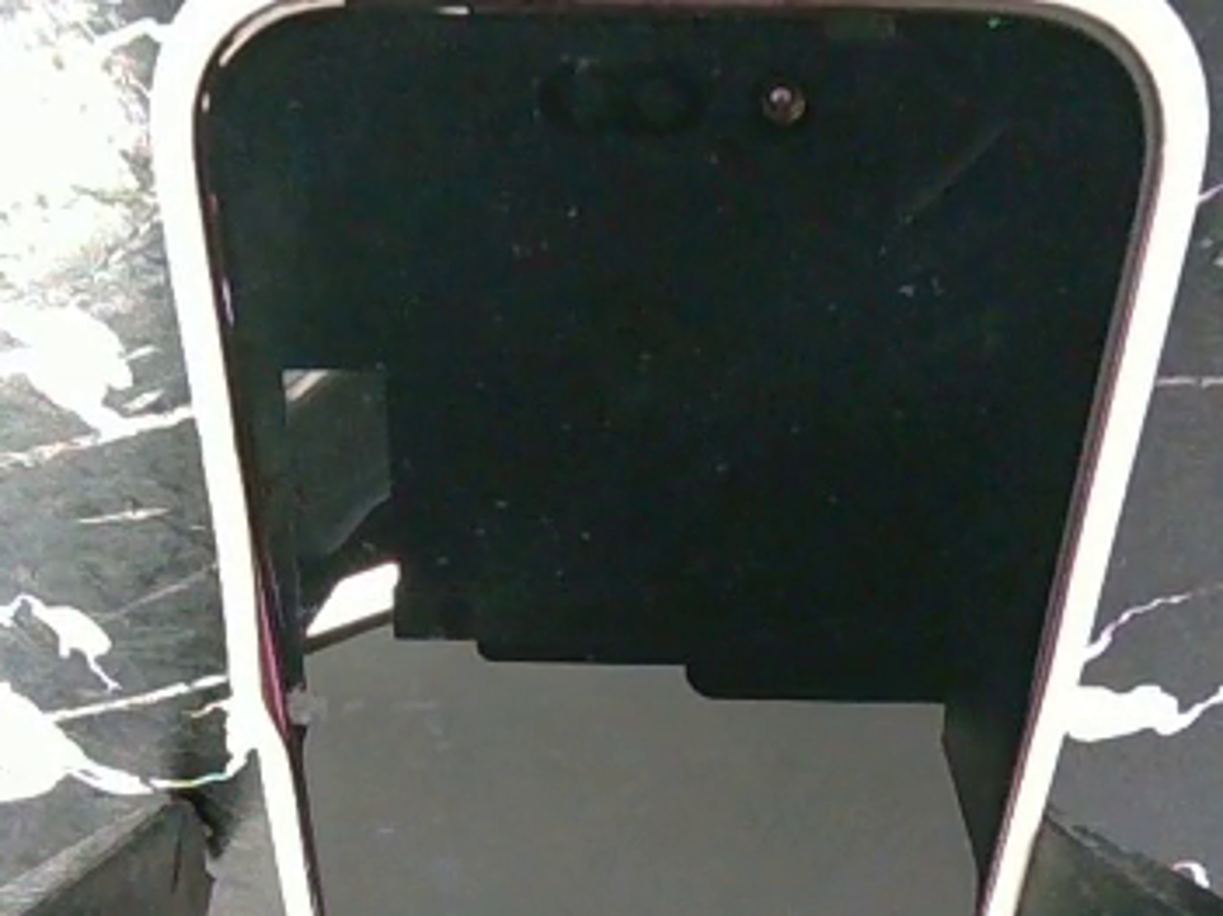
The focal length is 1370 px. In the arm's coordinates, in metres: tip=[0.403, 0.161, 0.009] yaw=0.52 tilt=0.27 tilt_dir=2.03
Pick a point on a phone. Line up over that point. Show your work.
Phone: pixel (677, 294)
Going straight down, the gripper lands at: (593, 819)
Error right in the image ≈ 0.008 m
Error up in the image ≈ 0.062 m
Image right, in the arm's axes = (cos(yaw), sin(yaw)) = (cos(0.52), sin(0.52)) = (0.868, 0.497)
Image up, in the arm's axes = (-sin(yaw), cos(yaw)) = (-0.497, 0.868)
Move = error right · image right + error up · image up = 0.008 · (0.868, 0.497) + 0.062 · (-0.497, 0.868) = (-0.024, 0.058) m
New position = tip + move = (0.403, 0.161) + (-0.024, 0.058) = (0.379, 0.219) m
Length of the move = √((-0.024)² + 0.058²) = 0.063 m
Lined up before the move (within 0.02 m)? 0.063 ≥ 0.02, so no
